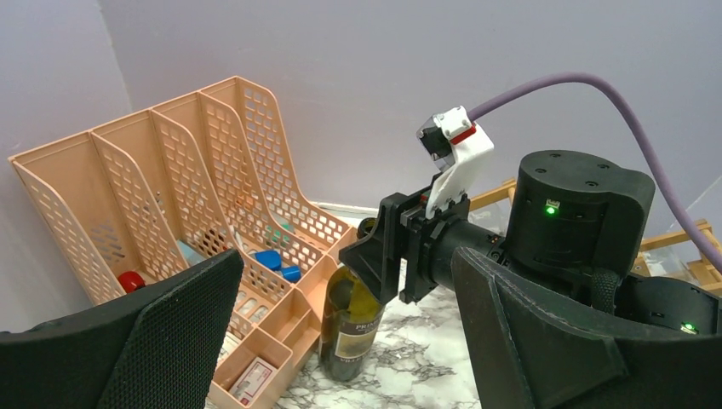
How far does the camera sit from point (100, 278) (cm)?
44.3 centimetres
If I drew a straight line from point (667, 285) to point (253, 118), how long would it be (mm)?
591 millimetres
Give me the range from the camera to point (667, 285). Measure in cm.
22.7 centimetres
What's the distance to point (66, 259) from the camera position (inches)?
18.7 inches
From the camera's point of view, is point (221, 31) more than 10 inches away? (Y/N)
Y
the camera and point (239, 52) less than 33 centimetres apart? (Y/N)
N
